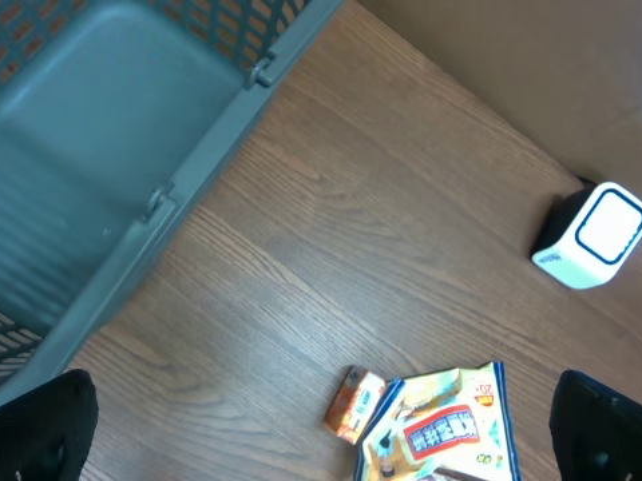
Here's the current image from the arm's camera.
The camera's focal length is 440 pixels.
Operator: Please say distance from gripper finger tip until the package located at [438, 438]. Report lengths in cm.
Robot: 44.7
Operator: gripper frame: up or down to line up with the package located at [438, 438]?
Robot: down
